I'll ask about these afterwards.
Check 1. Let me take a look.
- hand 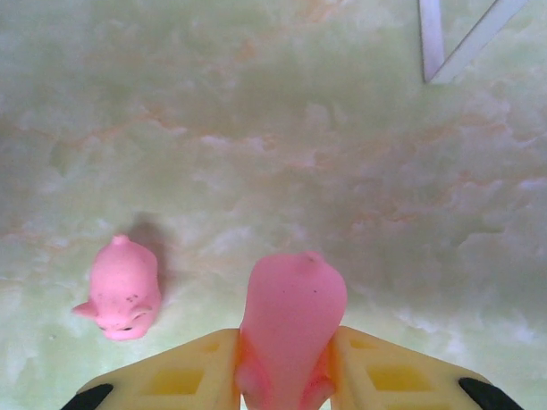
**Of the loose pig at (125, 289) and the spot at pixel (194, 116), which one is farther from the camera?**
The spot at pixel (194, 116)

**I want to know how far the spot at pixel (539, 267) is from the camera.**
7.2 inches

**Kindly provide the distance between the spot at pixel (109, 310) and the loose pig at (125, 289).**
0.4 inches

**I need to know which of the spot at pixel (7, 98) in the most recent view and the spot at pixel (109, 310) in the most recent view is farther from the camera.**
The spot at pixel (7, 98) in the most recent view

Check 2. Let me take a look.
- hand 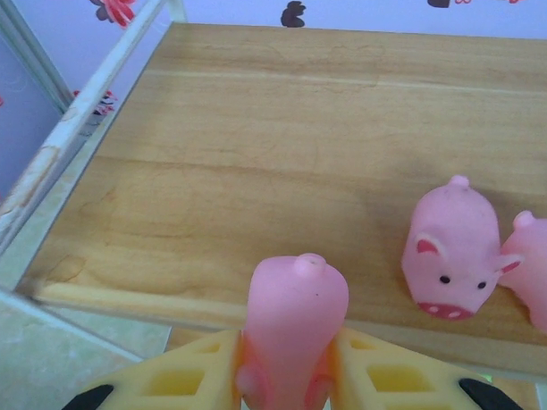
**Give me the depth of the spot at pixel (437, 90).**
7.5 inches

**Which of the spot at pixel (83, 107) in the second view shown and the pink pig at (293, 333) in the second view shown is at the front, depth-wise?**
The pink pig at (293, 333) in the second view shown

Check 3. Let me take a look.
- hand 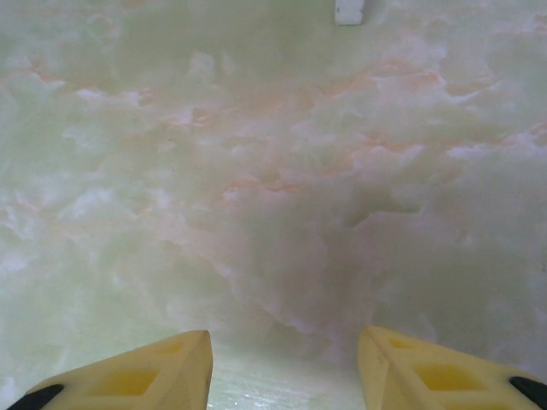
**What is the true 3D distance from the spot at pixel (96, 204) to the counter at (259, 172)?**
3.1 inches

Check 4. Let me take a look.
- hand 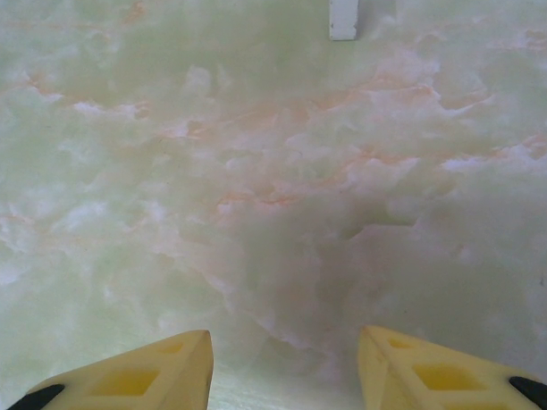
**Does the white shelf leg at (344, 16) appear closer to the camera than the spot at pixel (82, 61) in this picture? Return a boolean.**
True

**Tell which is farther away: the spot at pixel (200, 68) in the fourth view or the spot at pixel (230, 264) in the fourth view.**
The spot at pixel (200, 68) in the fourth view

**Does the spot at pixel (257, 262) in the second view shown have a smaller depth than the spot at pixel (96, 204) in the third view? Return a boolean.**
True

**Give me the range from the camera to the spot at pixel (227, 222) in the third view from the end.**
5.9 inches

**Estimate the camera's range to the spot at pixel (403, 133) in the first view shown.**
7.6 inches

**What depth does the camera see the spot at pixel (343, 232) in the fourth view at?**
5.6 inches

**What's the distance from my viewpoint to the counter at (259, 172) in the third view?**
6.1 inches

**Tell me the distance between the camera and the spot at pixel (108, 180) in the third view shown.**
6.5 inches

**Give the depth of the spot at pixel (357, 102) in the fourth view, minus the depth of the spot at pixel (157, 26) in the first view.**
-2.0 inches

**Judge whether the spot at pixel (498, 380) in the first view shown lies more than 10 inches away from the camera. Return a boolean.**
False

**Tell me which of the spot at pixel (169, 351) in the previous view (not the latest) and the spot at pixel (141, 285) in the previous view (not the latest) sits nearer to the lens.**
The spot at pixel (169, 351) in the previous view (not the latest)

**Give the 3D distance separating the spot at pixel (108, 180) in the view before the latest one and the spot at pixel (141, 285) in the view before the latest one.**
2.0 inches

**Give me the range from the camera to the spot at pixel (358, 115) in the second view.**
7.2 inches

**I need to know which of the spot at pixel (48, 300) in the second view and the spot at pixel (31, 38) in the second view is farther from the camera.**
The spot at pixel (31, 38) in the second view

